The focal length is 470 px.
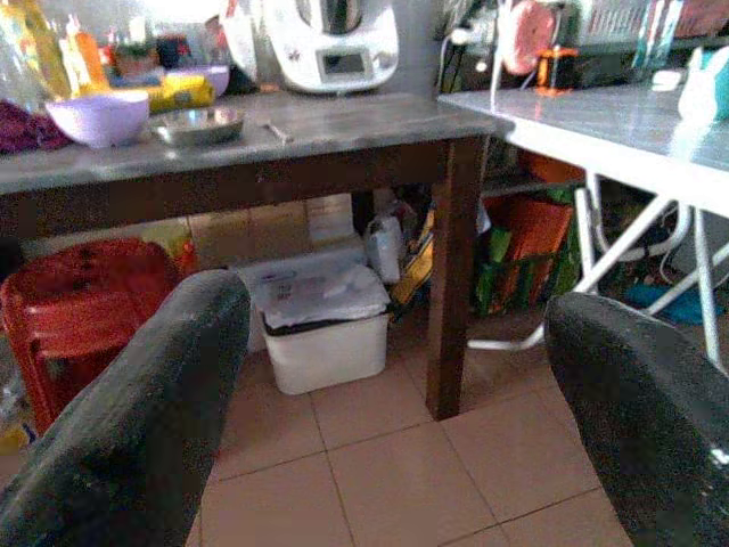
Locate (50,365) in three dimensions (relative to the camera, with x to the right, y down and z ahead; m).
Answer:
(-0.608, 0.181, 0.877)

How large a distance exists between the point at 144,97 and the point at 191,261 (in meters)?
0.532

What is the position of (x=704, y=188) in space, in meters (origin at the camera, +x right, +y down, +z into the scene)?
(0.359, -0.088, 0.480)

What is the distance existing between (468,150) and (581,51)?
583mm

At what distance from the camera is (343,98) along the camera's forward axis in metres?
1.003

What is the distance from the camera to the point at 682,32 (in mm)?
1158

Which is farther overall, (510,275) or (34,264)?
(510,275)

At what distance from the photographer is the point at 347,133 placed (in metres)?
0.712

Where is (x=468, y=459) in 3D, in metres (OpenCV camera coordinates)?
(0.233, 0.428, 1.035)

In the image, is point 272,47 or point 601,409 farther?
point 272,47

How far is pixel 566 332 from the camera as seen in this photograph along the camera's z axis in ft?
0.303

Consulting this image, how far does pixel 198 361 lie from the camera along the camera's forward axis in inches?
2.86

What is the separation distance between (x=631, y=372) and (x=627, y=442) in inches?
0.45

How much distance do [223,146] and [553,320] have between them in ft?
2.150

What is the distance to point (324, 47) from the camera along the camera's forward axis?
100.7 cm

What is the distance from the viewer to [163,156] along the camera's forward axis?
63.5cm

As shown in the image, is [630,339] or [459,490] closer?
[630,339]

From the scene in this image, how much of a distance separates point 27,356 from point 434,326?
77.8 centimetres

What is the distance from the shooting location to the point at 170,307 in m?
0.081

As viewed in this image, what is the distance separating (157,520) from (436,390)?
104.3cm

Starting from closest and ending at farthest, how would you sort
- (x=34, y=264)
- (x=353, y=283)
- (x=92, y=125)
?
(x=92, y=125), (x=34, y=264), (x=353, y=283)

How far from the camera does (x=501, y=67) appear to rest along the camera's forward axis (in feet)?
3.447

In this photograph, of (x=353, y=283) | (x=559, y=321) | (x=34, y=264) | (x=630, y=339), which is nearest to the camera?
(x=630, y=339)
